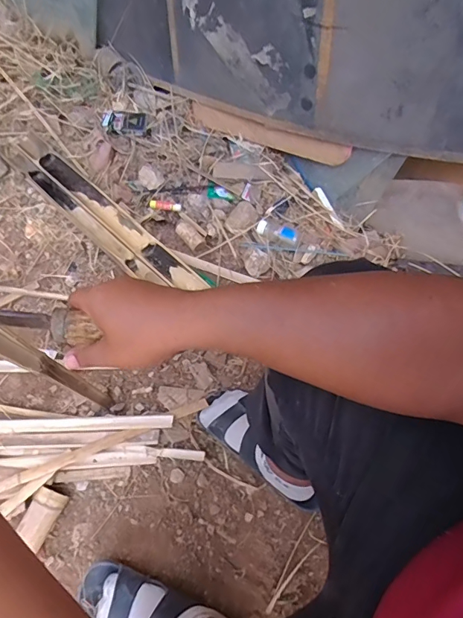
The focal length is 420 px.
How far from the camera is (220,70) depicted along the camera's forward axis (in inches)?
37.99

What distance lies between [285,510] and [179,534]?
0.600 ft

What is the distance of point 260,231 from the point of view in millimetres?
950

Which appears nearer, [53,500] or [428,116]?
[53,500]

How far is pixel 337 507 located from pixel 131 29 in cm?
123.4

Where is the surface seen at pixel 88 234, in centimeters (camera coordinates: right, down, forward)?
(-31.4, -16.5, 92.6)

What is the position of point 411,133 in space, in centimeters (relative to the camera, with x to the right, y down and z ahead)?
(34.1, -33.3, 79.8)

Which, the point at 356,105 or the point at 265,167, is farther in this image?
the point at 265,167

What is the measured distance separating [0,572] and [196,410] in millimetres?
613

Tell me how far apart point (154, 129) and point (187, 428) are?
0.776m

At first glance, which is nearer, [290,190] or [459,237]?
[459,237]

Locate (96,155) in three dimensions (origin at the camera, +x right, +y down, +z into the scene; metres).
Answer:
(-0.336, -0.383, 1.046)

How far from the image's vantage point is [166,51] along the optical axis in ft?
3.522

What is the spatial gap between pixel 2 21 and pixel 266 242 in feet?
3.558

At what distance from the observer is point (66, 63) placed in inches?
47.06

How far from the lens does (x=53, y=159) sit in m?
1.027

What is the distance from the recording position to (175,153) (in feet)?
3.422

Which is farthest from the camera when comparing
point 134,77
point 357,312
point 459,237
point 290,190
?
point 134,77

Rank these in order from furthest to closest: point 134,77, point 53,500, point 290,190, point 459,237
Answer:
point 134,77 > point 290,190 > point 459,237 > point 53,500

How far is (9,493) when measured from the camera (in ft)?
2.296

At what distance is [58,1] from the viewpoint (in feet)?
3.966

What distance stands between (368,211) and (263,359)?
2.316ft

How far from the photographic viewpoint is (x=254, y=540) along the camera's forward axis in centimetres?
69.7
